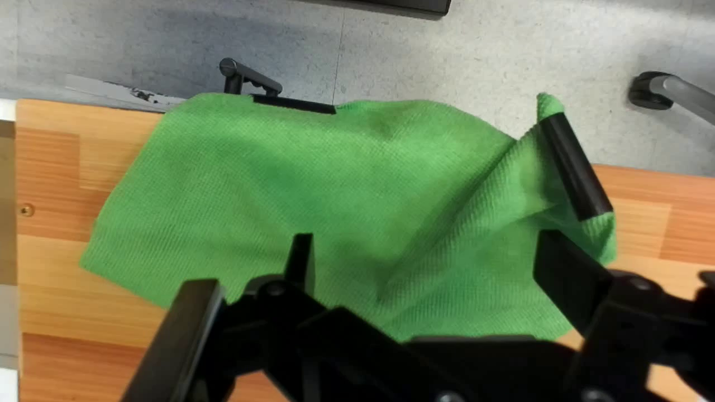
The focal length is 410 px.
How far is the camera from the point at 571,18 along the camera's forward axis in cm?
74.0

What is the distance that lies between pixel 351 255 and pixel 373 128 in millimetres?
74

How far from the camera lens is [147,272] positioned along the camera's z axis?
23.2cm

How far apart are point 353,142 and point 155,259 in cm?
13.0

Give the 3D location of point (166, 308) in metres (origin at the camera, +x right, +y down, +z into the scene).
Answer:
(-0.109, 0.061, 0.236)

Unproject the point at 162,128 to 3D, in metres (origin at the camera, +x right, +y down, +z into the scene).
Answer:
(-0.106, -0.041, 0.225)

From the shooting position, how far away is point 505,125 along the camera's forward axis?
783 mm

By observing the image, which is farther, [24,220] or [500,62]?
[500,62]

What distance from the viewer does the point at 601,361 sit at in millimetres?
78

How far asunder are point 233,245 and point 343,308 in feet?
0.486

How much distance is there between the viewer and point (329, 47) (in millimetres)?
767

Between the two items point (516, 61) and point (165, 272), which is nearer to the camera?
point (165, 272)

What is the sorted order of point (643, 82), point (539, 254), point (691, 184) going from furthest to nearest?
point (643, 82), point (691, 184), point (539, 254)

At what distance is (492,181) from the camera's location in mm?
219

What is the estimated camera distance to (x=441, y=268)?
0.228 meters

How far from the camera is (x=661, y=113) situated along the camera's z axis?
2.523 ft

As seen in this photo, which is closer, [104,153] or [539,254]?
[539,254]

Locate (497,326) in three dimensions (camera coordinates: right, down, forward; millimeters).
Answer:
(80, 72, 234)

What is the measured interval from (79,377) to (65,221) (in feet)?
0.320

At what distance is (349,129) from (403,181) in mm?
42

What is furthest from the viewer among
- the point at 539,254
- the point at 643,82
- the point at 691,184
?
the point at 643,82

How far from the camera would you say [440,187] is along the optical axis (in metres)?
0.233

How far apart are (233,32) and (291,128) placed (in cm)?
63.6
